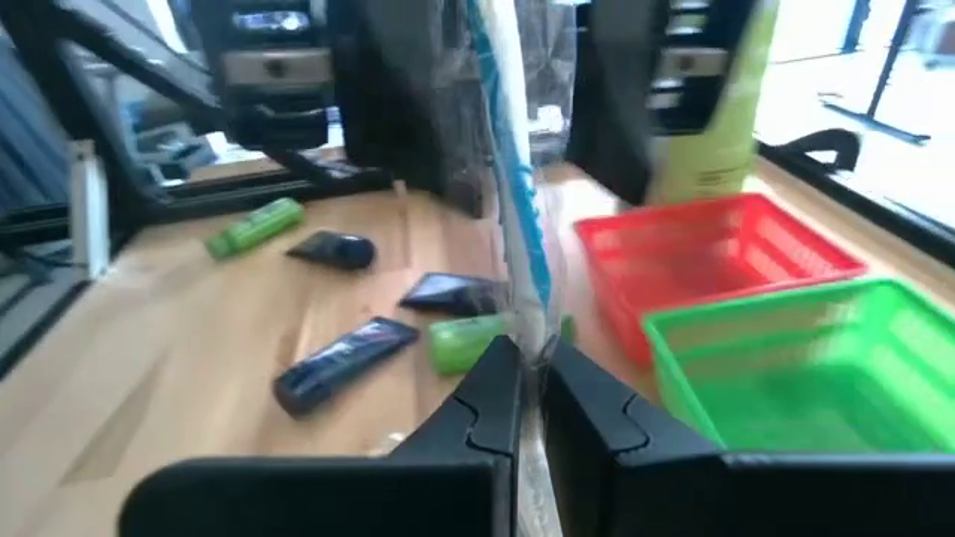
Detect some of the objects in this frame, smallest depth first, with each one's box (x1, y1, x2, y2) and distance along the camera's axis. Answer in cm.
green plastic basket: [645, 280, 955, 452], 28.7 cm
black tube: [273, 318, 418, 416], 29.8 cm
green bottle: [428, 315, 576, 376], 31.4 cm
red plastic basket: [574, 194, 865, 367], 37.9 cm
green bottle: [204, 198, 304, 261], 50.5 cm

